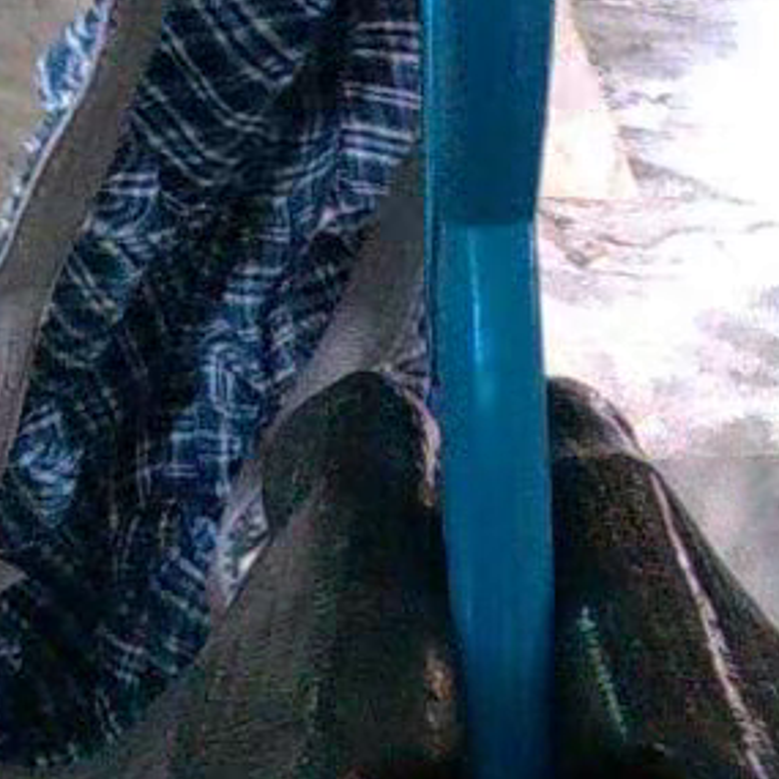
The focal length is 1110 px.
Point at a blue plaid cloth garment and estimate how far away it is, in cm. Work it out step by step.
Position in the image: (146, 293)
Endpoints: (93, 215), (332, 309)
Apparent span = sqrt((332 - 93)^2 + (309 - 215)^2) = 257 px
True span ≈ 4.1 cm
Distance from the camera = focal length * true span / apparent span = 1110 * 4.1 / 257 = 17.7 cm
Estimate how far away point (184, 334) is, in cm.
19.9
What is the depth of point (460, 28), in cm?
6.4
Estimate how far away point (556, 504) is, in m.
0.07
